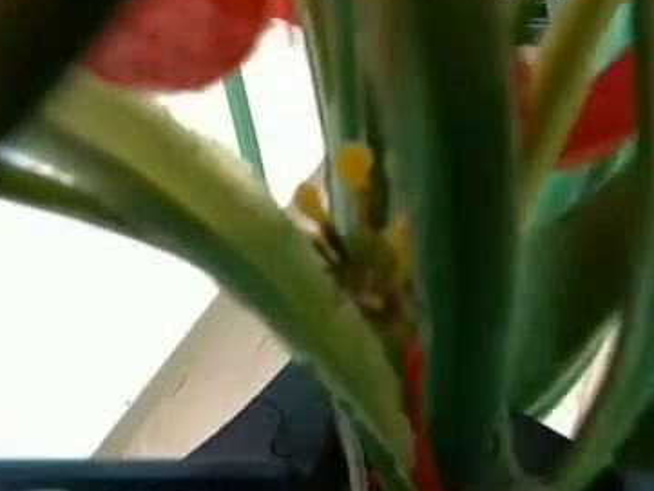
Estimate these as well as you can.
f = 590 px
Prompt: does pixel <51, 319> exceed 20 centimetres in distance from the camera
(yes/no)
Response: yes

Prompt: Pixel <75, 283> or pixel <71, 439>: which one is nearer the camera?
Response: pixel <71, 439>

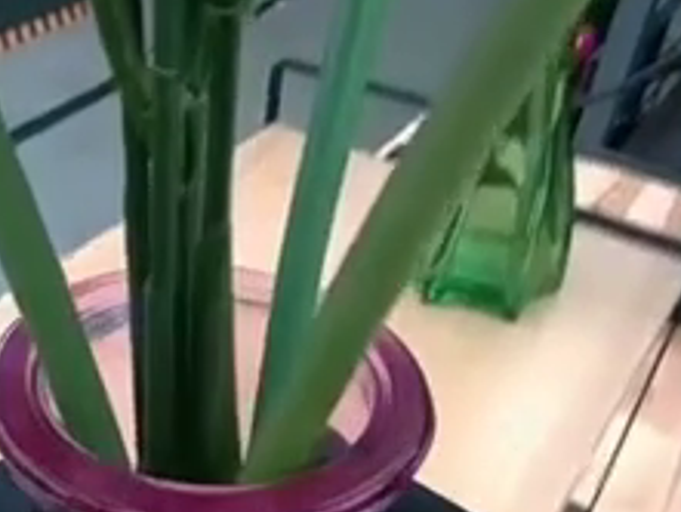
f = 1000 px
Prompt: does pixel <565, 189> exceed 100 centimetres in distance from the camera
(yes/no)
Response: no

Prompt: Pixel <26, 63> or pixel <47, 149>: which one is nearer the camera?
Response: pixel <47, 149>

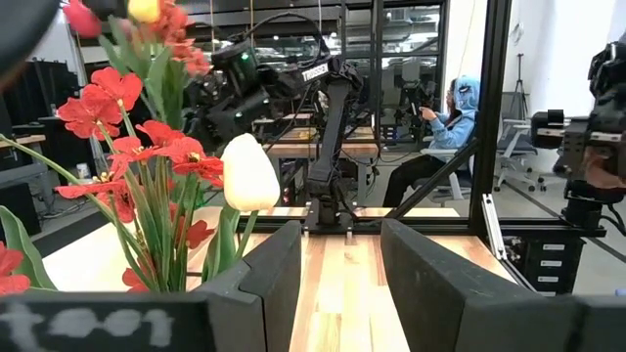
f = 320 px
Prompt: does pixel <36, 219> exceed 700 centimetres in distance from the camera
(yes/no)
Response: no

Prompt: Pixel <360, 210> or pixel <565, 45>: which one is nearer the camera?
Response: pixel <360, 210>

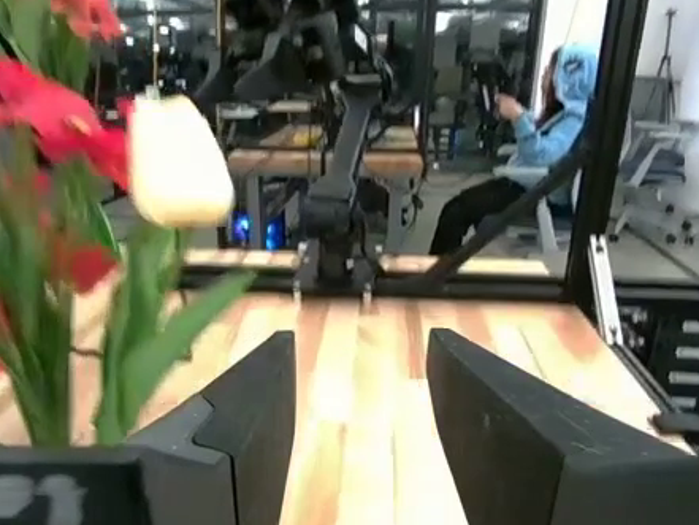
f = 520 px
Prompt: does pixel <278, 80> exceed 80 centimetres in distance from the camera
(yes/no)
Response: no

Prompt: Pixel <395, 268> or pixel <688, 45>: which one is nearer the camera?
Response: pixel <395, 268>

